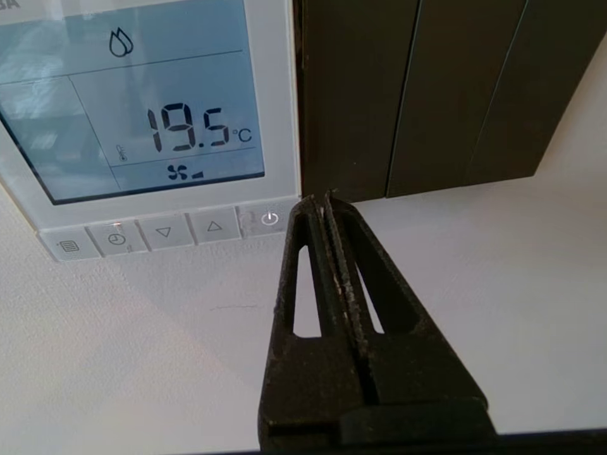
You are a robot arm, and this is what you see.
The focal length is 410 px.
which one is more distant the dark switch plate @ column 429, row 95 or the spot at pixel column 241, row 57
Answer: I think the dark switch plate @ column 429, row 95.
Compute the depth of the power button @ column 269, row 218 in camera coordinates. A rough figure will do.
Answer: 136 mm from the camera.
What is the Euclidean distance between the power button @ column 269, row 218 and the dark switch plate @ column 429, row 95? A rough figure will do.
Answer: They're about 61 mm apart.
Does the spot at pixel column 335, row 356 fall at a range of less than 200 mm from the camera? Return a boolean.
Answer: true
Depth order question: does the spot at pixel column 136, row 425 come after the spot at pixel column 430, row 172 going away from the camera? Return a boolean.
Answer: true
